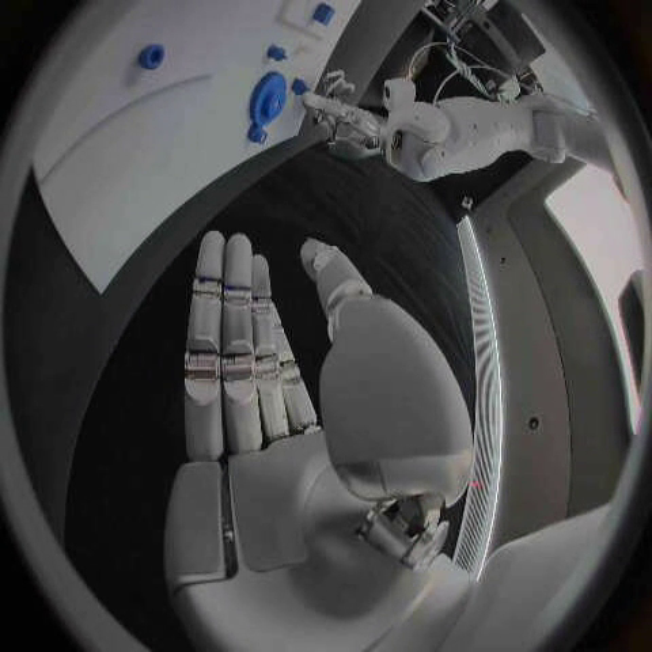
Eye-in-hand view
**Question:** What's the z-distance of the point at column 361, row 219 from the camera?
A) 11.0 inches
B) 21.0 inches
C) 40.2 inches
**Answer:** C)

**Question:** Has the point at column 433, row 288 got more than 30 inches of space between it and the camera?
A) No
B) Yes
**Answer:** B)

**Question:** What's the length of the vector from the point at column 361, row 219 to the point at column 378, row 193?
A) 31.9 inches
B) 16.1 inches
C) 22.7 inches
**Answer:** B)

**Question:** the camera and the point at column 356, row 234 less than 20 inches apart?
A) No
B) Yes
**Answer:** A)

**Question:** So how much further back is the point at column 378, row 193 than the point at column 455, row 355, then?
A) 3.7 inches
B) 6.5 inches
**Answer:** B)

